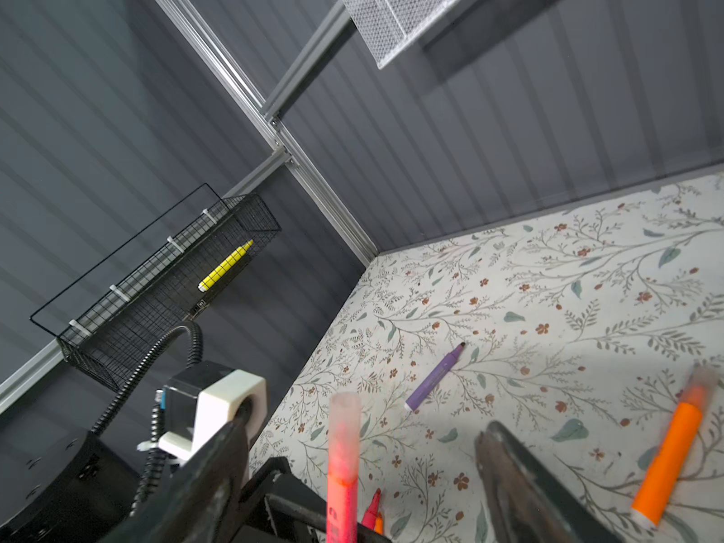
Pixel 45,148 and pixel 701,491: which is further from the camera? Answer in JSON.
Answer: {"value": "pixel 45,148"}
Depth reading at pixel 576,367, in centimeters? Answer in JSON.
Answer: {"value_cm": 33.4}
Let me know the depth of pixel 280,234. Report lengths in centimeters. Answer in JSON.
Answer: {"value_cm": 79.0}
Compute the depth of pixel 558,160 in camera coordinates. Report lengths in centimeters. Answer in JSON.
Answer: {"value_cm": 51.5}
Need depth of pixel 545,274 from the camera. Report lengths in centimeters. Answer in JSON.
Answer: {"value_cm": 44.9}
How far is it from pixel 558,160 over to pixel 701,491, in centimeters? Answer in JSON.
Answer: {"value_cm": 44.7}
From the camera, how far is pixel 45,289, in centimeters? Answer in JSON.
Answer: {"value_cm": 51.1}
